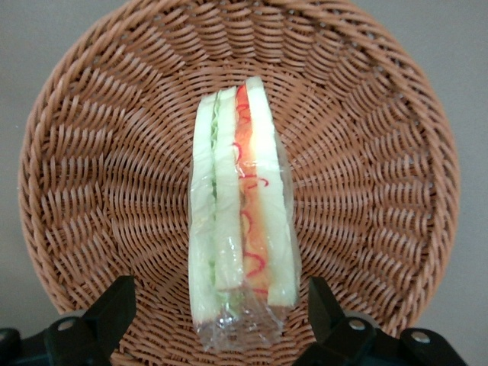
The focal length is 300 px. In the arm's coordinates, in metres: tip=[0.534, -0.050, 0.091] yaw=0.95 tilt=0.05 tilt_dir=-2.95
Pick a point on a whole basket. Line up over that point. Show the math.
Whole basket: at (361, 122)
Where the gripper would land: (224, 281)
Offset right in the picture: about 0.097 m
Offset up in the picture: about 0.091 m
Picture right, in the arm's axes = (cos(yaw), sin(yaw)) = (cos(0.95), sin(0.95)) = (0.582, 0.813)
Picture up, in the arm's axes = (-sin(yaw), cos(yaw)) = (-0.813, 0.582)
Move = offset right * picture right + offset up * picture up = 0.097 * (0.582, 0.813) + 0.091 * (-0.813, 0.582) = (-0.018, 0.132) m
Goal = tip + move = (0.534, -0.050) + (-0.018, 0.132) = (0.516, 0.082) m
Length of the move = sqrt((-0.018)^2 + 0.132^2) = 0.133 m
Lined up before the move (within 0.02 m)? 0.133 >= 0.02, so no
